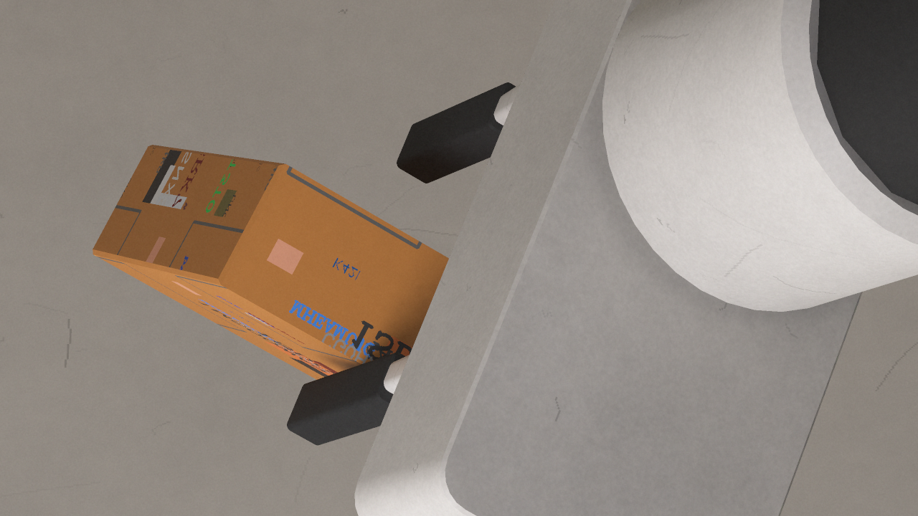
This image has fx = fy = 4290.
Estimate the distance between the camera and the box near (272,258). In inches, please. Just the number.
30.6

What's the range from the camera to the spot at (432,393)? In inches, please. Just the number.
26.5

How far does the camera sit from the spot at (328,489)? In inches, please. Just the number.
49.4

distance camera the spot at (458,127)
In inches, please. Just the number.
31.5

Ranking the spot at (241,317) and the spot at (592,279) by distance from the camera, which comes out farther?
spot at (241,317)

